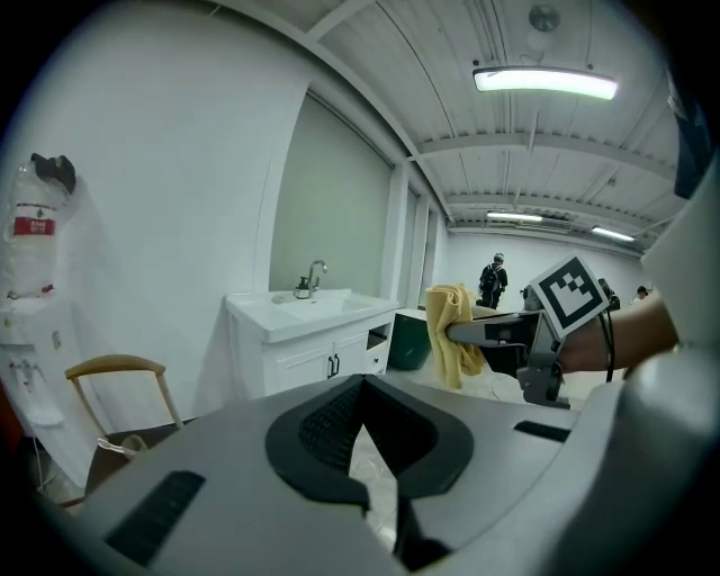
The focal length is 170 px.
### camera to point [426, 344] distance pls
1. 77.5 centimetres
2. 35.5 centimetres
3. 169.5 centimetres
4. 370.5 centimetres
3.

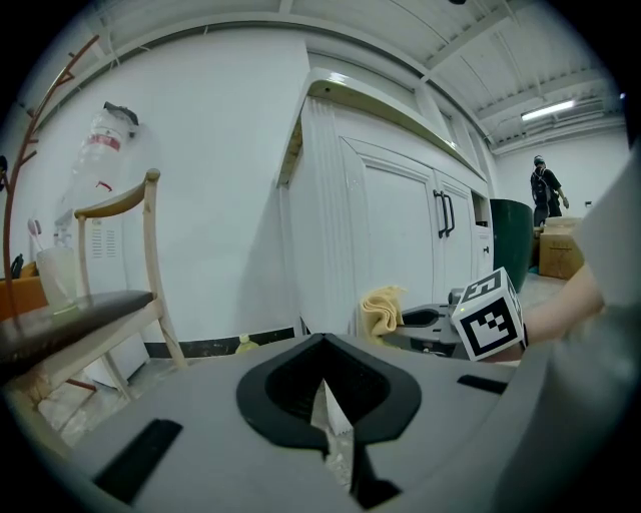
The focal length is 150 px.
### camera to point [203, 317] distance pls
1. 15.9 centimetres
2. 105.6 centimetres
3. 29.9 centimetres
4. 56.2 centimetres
4.

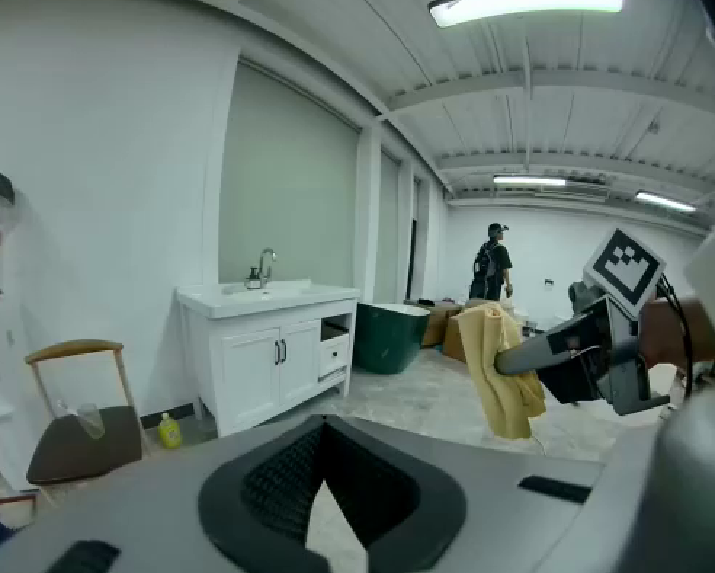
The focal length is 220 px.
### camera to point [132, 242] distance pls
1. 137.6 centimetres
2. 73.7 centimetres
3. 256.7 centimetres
2.

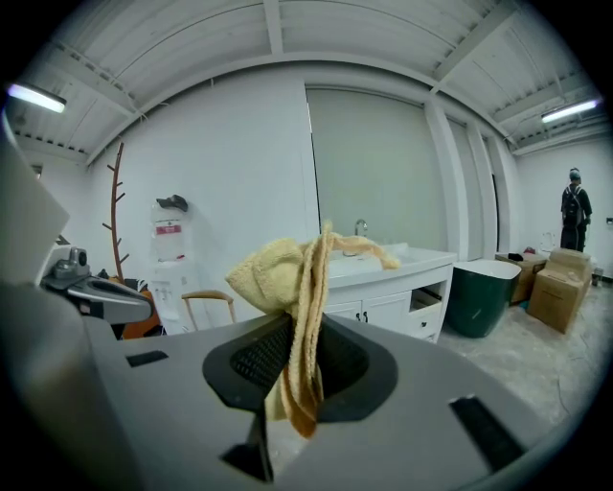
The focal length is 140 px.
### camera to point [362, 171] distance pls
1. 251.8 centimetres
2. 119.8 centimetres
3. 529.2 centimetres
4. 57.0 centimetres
2.

